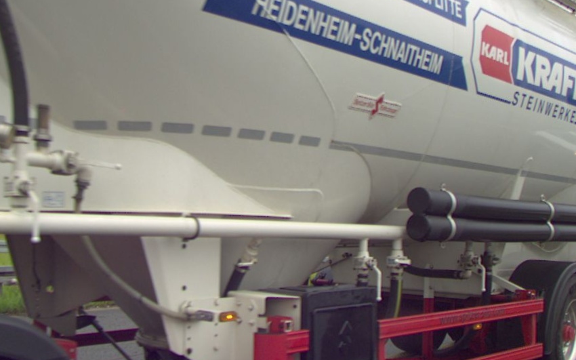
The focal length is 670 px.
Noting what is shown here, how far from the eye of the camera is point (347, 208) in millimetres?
4312

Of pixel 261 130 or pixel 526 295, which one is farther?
pixel 526 295

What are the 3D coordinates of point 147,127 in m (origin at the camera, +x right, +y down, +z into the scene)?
(-0.69, -0.25, 3.23)

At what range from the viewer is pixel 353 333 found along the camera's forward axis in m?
7.27

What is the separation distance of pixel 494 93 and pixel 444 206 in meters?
0.93

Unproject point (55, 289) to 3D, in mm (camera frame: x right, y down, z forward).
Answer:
(-1583, 714, 4391)

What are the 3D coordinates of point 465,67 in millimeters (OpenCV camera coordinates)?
(1128, -694, 4645)

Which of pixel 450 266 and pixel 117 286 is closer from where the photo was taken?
pixel 117 286

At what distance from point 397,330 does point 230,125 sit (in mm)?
5011

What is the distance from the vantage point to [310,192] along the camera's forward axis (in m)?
3.98

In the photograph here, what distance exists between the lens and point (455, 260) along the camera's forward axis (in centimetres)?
618

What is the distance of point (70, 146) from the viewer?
2.88 m

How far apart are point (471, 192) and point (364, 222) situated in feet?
3.80

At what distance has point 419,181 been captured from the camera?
4.81 meters

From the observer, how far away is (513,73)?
5.13m

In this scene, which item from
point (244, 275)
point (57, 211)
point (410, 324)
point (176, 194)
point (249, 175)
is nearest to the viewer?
point (57, 211)

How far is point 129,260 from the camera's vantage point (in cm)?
396

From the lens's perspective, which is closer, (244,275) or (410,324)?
(244,275)

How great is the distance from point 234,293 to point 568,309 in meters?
3.18

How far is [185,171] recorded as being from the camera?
338 centimetres

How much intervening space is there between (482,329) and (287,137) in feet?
10.5

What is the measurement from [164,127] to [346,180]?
1332mm

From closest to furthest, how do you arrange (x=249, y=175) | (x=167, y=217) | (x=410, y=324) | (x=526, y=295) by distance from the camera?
(x=167, y=217) → (x=249, y=175) → (x=526, y=295) → (x=410, y=324)
